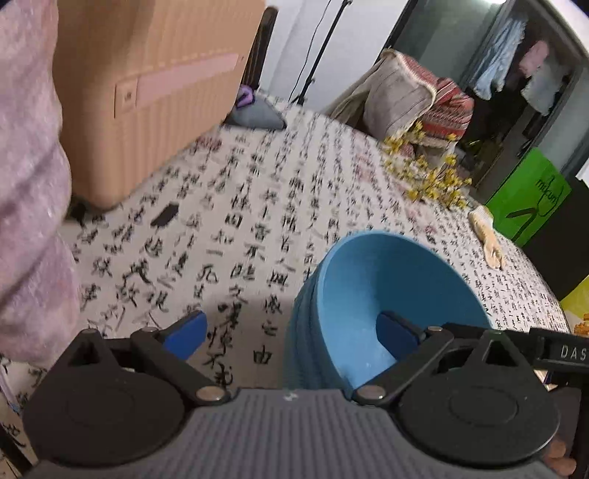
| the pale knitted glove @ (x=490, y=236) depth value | 528mm. |
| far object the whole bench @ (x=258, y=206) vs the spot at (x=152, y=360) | The whole bench @ (x=258, y=206). |
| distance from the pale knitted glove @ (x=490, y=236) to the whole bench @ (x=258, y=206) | 549mm. |
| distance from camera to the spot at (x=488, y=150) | 3066mm. |
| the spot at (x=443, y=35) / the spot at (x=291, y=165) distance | 1950mm. |
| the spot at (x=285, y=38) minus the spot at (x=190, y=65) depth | 1146mm. |
